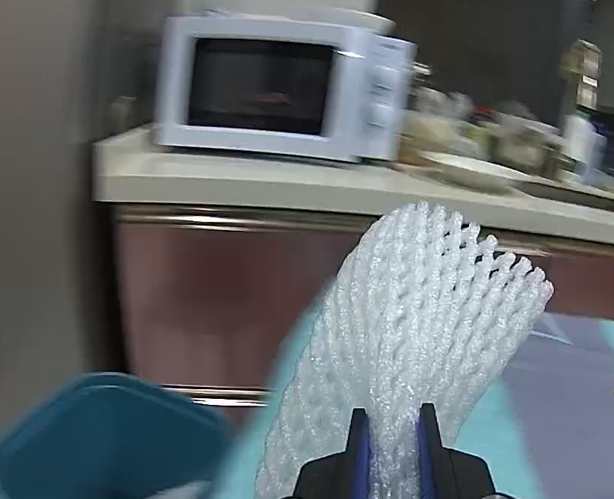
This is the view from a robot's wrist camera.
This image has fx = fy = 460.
the spot at pixel column 108, row 75 range from camera ... 666 mm.
farther from lens, the spot at pixel column 567, row 184 or the spot at pixel column 1, row 447 ... The spot at pixel column 567, row 184.
estimated 3D distance, the spot at pixel column 567, row 184 to the spot at pixel column 1, row 447 ... 1429 mm.
the spot at pixel column 370, row 275 distance from viewpoint ... 149 mm.
